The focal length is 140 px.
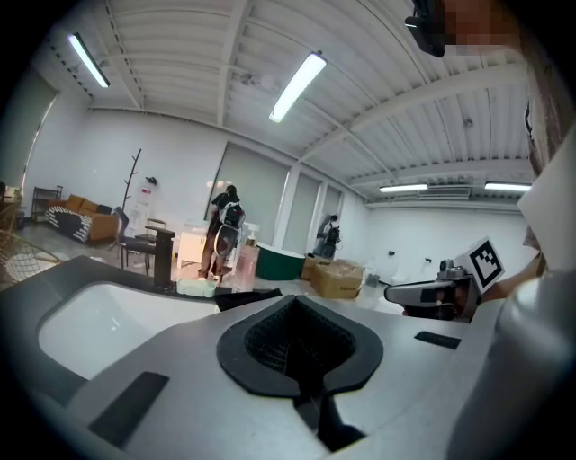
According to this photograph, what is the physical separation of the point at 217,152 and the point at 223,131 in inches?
20.82

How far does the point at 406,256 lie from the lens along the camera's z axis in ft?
10.882

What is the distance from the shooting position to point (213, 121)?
2144 millimetres

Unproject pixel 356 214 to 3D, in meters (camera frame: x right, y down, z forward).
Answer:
(2.193, -0.515, 4.461)

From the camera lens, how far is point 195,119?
1969 mm

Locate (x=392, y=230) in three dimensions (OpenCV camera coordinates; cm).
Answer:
(320.8, 4.3, 384.6)

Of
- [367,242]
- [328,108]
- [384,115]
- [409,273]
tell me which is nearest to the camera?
[384,115]

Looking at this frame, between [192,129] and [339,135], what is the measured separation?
2.952m

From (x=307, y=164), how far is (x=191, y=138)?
9.256ft

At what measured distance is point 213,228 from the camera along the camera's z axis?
69.73 inches

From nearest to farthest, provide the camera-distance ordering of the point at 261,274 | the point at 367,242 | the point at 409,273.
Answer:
the point at 261,274 → the point at 409,273 → the point at 367,242

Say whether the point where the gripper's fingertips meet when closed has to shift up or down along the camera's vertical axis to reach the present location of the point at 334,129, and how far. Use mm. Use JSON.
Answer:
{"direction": "up", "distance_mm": 1876}

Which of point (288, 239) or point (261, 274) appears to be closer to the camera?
point (261, 274)

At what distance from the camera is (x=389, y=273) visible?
3.666 meters

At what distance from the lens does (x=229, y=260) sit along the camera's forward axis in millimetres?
2254

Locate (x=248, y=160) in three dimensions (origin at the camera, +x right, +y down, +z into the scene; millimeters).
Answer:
(-1011, -1568, 2828)

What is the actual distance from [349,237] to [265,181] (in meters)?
3.154

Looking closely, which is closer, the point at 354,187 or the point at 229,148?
the point at 229,148

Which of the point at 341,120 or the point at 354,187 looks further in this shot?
the point at 354,187

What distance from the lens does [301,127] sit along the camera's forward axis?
7.340 ft

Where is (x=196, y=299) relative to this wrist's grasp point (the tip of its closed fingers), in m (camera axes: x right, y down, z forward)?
(-0.304, 0.164, 0.230)

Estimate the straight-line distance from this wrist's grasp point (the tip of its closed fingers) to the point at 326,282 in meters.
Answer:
2.367

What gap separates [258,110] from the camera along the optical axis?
1928mm

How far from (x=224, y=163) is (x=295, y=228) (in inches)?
89.65

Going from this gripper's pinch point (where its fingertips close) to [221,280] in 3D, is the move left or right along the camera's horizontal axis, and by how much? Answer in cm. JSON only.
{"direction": "left", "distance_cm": 111.2}

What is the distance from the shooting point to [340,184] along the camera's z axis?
4037 millimetres

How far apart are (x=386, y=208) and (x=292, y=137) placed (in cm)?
379.9
